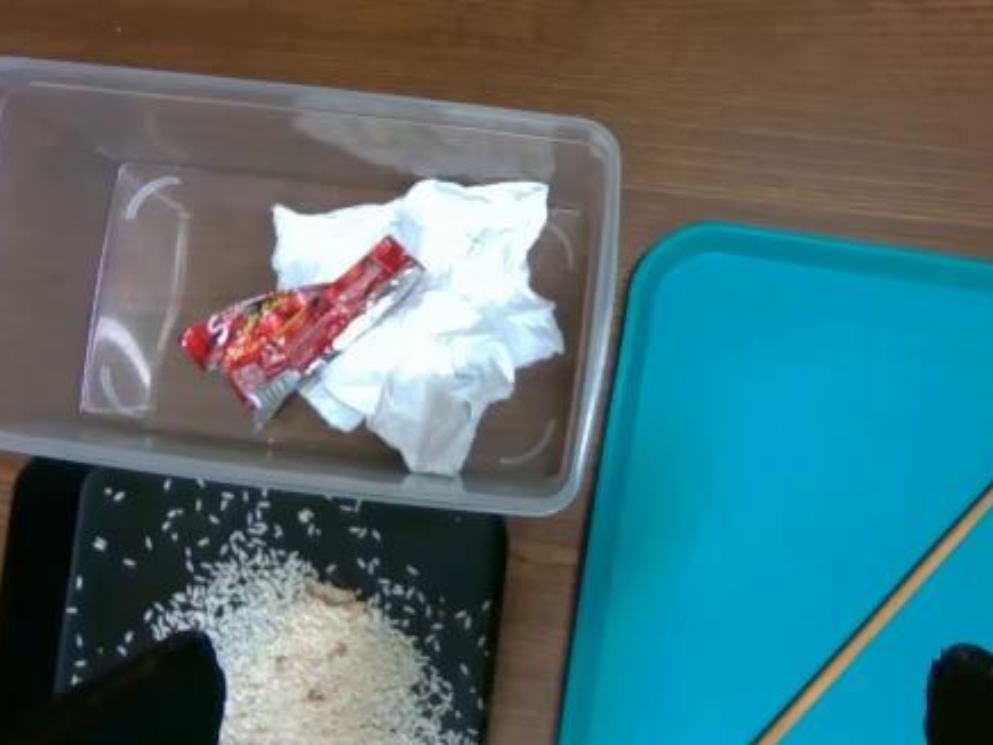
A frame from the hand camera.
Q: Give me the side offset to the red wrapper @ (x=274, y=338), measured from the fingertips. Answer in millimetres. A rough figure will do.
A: left: 167 mm
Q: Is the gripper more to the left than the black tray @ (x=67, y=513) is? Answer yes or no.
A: no
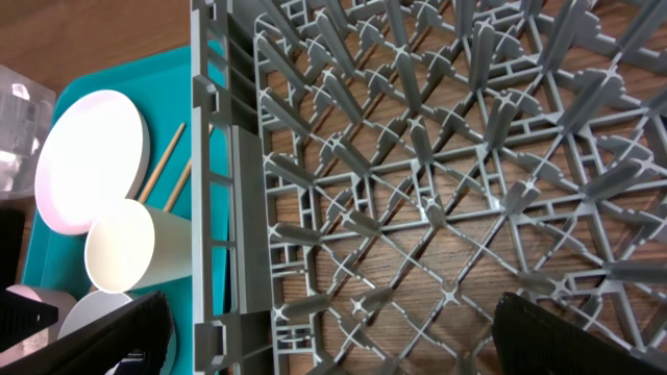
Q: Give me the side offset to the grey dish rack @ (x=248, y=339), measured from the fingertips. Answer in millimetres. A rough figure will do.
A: left: 65 mm
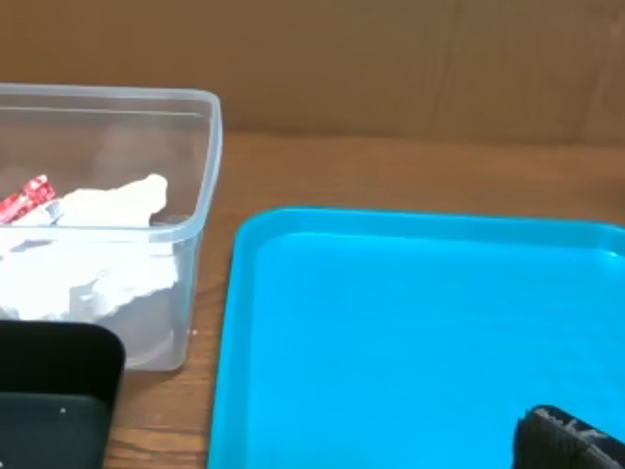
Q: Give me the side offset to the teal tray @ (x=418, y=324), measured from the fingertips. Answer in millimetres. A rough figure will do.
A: right: 115 mm
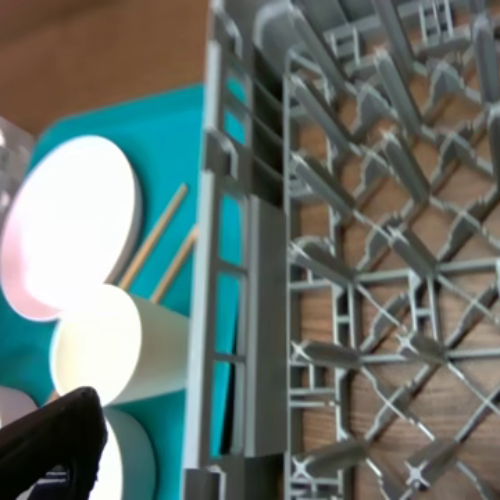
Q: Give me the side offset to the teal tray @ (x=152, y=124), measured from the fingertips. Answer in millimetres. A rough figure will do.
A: left: 170 mm
